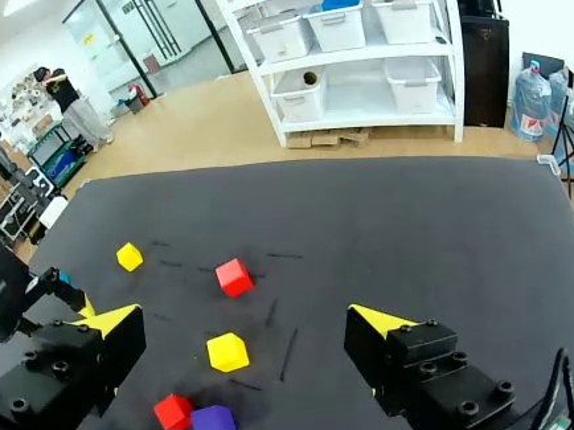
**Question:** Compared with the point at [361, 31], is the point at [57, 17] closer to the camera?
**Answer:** no

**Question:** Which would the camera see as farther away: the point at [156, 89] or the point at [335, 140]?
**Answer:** The point at [156, 89] is the farther one.

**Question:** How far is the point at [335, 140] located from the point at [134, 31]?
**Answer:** I'd say 366 cm.

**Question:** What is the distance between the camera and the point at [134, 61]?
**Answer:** It's about 341 cm away.

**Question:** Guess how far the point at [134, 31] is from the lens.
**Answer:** Roughly 302 cm.

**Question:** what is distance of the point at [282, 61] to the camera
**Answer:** About 135 cm from the camera.

